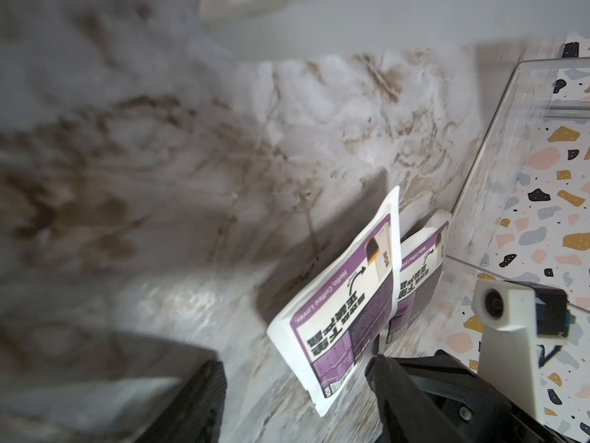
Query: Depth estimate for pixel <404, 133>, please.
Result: Looks like 14.3 centimeters.
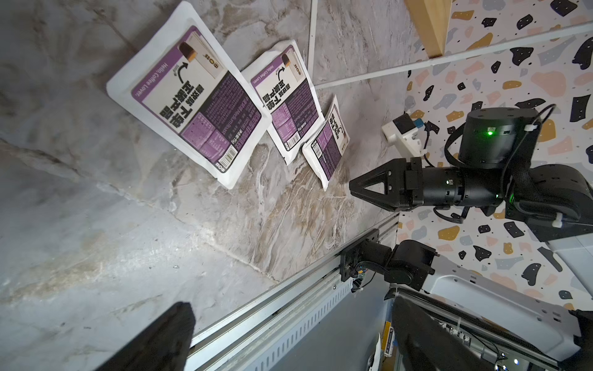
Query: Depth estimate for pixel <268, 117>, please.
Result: Looks like 24.9 centimeters.
